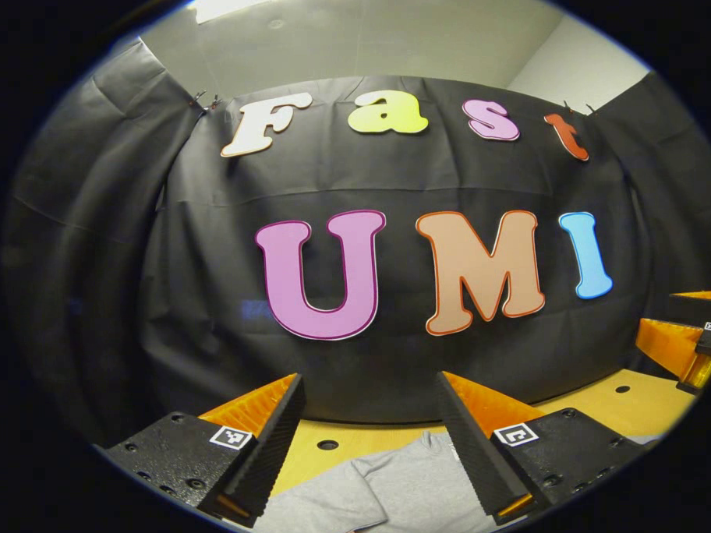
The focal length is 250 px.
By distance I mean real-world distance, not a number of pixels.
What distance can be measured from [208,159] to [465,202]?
789 millimetres

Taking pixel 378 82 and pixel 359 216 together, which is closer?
pixel 359 216

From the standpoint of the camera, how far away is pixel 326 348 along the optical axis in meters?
0.549

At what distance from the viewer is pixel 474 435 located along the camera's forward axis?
0.066 metres

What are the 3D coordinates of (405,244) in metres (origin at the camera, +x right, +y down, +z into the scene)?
(0.113, -0.057, 0.551)

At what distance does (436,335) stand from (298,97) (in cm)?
96.4

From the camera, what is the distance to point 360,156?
24.04 inches

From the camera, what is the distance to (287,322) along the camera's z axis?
56.4cm

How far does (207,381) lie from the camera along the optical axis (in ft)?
1.786

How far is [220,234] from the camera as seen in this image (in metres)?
0.605

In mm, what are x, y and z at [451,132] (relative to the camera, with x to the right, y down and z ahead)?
(276, -448, 592)

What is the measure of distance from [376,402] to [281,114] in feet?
3.339

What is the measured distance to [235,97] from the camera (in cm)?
72.2

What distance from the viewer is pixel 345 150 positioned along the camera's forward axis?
2.028ft

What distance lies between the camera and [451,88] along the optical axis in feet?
2.021

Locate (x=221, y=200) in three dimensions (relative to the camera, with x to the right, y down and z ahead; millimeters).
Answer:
(-387, -213, 623)

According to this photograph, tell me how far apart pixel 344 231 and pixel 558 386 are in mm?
751

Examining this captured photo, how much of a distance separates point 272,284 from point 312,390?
0.322 metres

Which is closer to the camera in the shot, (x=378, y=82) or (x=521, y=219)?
(x=521, y=219)

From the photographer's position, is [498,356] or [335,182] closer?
[498,356]

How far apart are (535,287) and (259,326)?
70.0 centimetres
